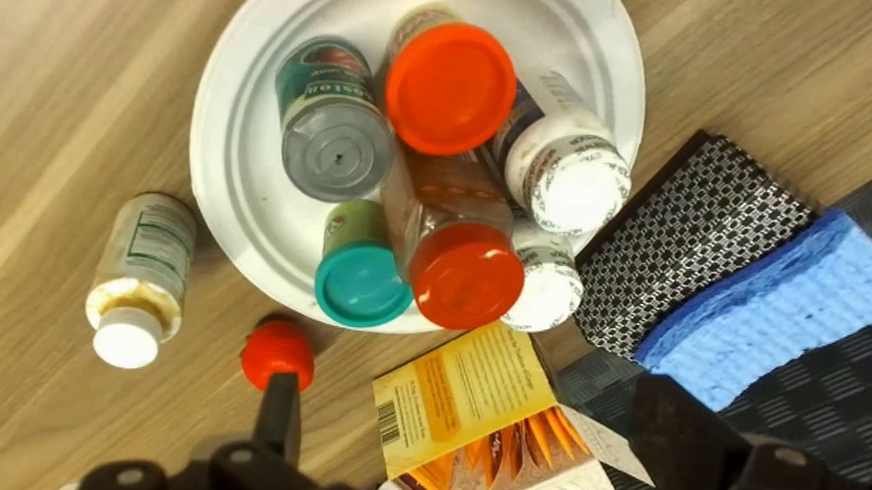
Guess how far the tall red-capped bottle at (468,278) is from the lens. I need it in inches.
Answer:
9.4 in
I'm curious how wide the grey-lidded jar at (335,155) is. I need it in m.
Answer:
0.039 m
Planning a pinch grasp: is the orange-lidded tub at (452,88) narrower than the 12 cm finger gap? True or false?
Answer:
true
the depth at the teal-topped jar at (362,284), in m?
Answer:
0.311 m
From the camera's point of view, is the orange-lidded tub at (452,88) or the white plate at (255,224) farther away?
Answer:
the white plate
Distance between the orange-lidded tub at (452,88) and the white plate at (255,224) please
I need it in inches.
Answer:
5.1 in
